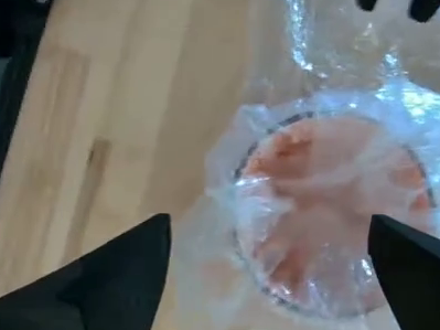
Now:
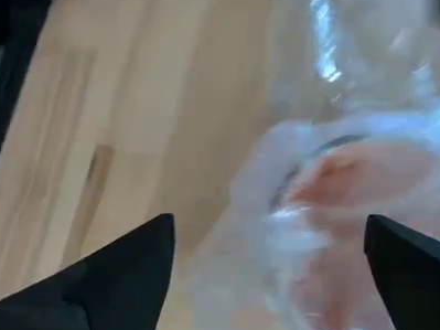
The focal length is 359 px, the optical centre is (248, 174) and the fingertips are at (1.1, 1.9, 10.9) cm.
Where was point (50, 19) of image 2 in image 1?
[48, 26]
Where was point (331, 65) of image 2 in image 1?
[304, 56]
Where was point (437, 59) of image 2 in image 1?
[404, 46]
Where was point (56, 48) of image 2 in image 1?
[55, 51]
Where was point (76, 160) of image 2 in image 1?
[75, 154]
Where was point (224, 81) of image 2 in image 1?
[207, 74]
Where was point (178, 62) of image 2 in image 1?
[165, 59]
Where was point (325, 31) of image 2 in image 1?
[298, 27]
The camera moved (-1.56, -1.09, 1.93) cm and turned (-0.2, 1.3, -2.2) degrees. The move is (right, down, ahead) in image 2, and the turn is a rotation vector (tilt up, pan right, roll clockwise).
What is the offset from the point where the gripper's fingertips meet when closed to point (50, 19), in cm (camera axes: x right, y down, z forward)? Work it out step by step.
Match in image 1: (48, 26)
Lens distortion: small
Corrected for the turn = (48, 26) rotated by (0.2, -1.3, 2.2) degrees = (43, 15)
Parallax in x = 43 - 50 = -7 px, too small to triangulate
Depth ≈ 22.7 cm
Right of the camera ≈ -12.7 cm
Down from the camera ≈ -10.0 cm
Offset = (right, down, depth) - fingertips = (-12.7, -10.0, 22.7) - (1.1, 1.9, 10.9) = (-13.8, -11.9, 11.8) cm
Between the fingers? no
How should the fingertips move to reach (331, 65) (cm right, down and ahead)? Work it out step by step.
Match in image 1: (304, 56)
Lens distortion: small
Corrected for the turn = (304, 56) rotated by (0.2, -1.3, 2.2) degrees = (300, 57)
Parallax in x = 300 - 331 = -31 px
Pixels from centre = 300 - 248 = 52 px
Depth = (focal length · move right - pixels from centre · move ahead) / parallax = (359 · (-1.56) - 52 · 1.93) / (-31) = (-560.04 - 100.36) / (-31) = -660.4 / (-31) = 21.3 cm
Right of the camera = (x - centre x) · depth / focal length = (331 - 248) · 21.3 / 359 = 4.9 cm
Down from the camera = (y - centre y) · depth / focal length = (65 - 174) · 21.3 / 359 = -6.5 cm
Offset = (right, down, depth) - fingertips = (4.9, -6.5, 21.3) - (1.1, 1.9, 10.9) = (3.8, -8.4, 10.4) cm
Between the fingers? no
